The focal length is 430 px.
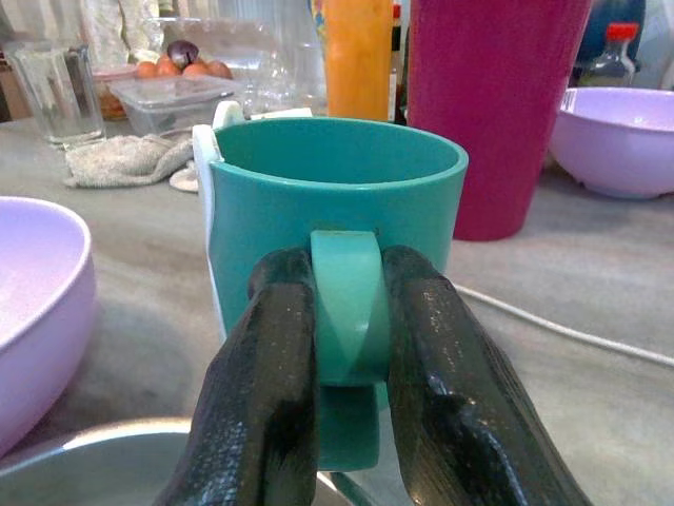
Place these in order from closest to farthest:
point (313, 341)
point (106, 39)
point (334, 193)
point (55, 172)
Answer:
point (313, 341)
point (334, 193)
point (55, 172)
point (106, 39)

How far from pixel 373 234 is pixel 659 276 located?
21.8 cm

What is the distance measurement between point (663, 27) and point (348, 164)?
1.281 ft

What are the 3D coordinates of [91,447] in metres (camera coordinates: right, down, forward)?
(-0.069, 0.056, 0.121)

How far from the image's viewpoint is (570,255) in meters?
0.256

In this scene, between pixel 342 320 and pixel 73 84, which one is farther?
pixel 73 84

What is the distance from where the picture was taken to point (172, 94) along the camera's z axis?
437 mm

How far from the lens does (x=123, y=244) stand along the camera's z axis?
28.4 cm

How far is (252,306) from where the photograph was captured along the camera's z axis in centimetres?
7.0

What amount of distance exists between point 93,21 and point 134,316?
0.796m

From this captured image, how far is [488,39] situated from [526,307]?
136 millimetres

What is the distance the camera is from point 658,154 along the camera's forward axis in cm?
27.5

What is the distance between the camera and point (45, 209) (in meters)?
0.179

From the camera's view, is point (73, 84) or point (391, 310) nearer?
point (391, 310)

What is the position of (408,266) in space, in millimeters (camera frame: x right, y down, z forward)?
(14, 4, 85)

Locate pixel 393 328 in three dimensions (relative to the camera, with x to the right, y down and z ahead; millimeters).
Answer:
(10, 14, 74)

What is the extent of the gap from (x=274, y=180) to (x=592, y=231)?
258 mm

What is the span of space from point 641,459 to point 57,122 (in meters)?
0.544

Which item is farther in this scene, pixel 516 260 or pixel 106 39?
pixel 106 39

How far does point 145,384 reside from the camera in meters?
0.180

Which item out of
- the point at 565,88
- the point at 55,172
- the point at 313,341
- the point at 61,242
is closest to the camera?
the point at 313,341

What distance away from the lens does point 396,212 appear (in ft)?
0.340

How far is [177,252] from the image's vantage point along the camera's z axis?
0.272 m
